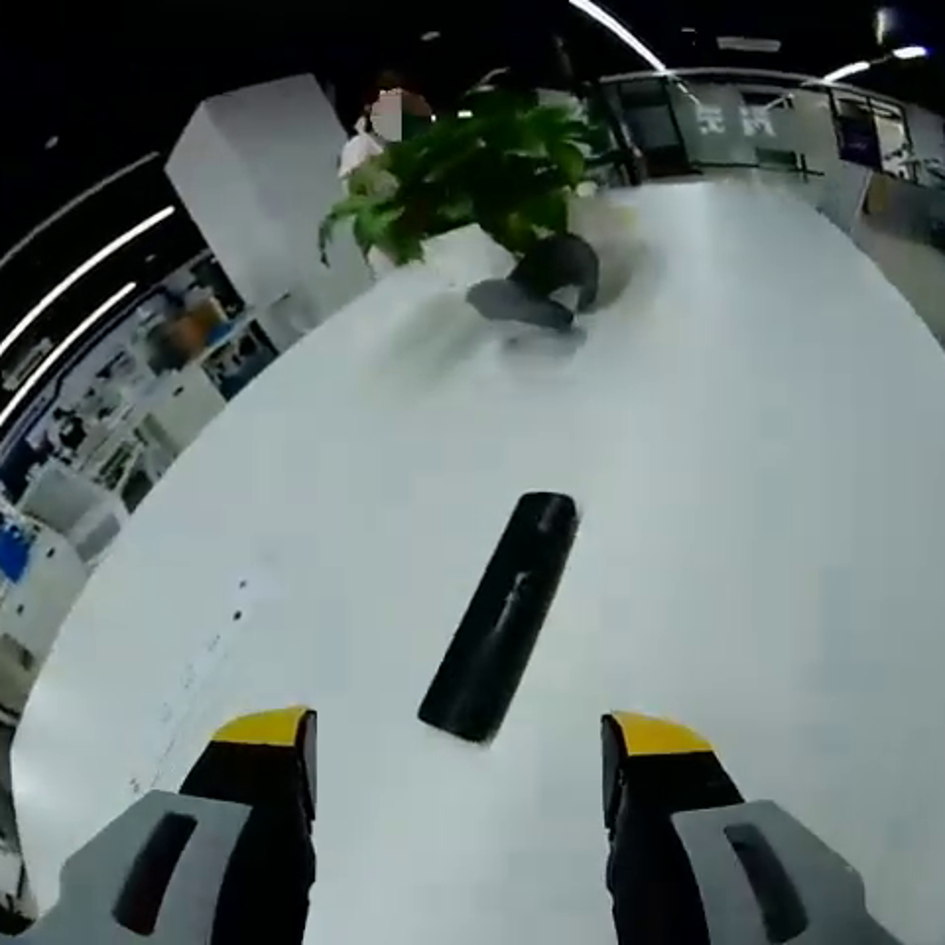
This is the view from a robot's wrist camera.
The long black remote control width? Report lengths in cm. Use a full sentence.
For the long black remote control, the width is 4.1 cm.
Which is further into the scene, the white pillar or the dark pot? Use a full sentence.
In terms of distance to the camera, between the white pillar and the dark pot the larger belongs to the white pillar.
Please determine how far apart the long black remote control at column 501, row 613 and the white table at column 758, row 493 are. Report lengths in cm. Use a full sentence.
Between the long black remote control and the white table, the distance is 16.9 cm.
